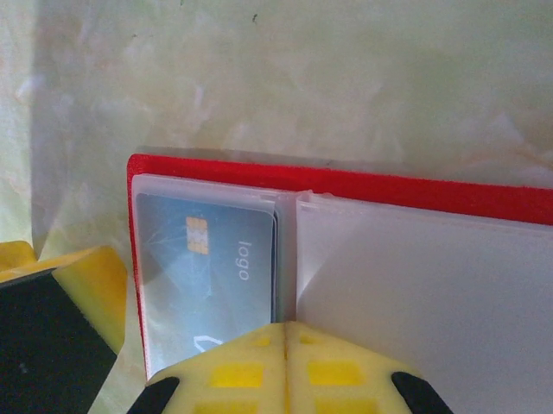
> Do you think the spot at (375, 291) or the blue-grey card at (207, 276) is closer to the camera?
spot at (375, 291)
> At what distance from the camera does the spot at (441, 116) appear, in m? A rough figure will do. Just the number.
0.07
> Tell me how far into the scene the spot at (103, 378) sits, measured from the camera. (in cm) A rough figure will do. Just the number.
10
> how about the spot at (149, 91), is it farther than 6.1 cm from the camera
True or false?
True.
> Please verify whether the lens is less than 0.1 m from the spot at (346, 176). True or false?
True.
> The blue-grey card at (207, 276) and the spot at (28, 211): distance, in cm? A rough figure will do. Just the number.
15
